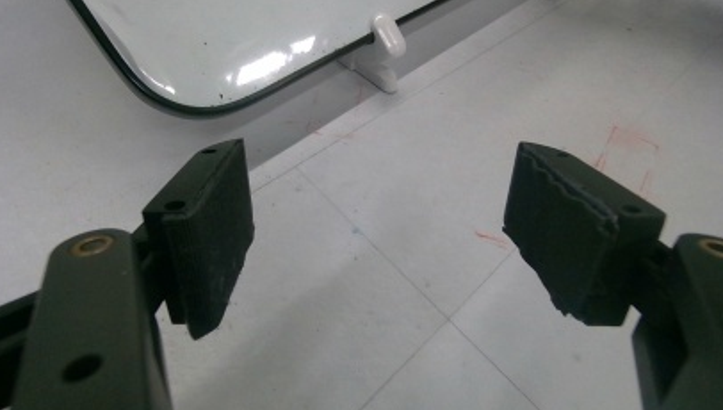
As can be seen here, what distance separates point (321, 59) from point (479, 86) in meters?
0.099

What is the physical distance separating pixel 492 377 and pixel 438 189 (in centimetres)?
8.1

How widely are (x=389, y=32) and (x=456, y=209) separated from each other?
91mm

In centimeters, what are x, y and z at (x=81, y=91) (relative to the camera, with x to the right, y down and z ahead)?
(-14.3, -5.8, 19.3)

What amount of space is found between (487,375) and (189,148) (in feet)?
0.515

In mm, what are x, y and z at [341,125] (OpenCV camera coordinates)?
(-10, -40, 195)

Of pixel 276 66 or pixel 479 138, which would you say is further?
pixel 479 138

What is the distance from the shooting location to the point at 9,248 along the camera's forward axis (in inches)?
5.67

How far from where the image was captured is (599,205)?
0.255ft

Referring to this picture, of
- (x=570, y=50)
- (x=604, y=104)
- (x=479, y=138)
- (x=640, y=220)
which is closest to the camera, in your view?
(x=640, y=220)

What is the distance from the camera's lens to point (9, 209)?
0.153 m

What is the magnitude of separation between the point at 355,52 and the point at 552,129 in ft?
0.376

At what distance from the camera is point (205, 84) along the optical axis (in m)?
0.147

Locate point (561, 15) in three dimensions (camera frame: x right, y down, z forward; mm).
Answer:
(143, -136, 276)

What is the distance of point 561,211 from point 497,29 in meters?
0.213

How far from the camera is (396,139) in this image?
19.3 cm

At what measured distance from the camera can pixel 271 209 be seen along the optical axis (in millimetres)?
164

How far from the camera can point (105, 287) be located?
6.2 centimetres

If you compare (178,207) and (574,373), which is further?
(574,373)

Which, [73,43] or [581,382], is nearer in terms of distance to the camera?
[581,382]

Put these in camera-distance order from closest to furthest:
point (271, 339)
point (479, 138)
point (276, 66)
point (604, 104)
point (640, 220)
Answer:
point (640, 220) → point (271, 339) → point (276, 66) → point (479, 138) → point (604, 104)

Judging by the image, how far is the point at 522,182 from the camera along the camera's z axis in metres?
0.102

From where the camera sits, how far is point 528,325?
0.481 ft
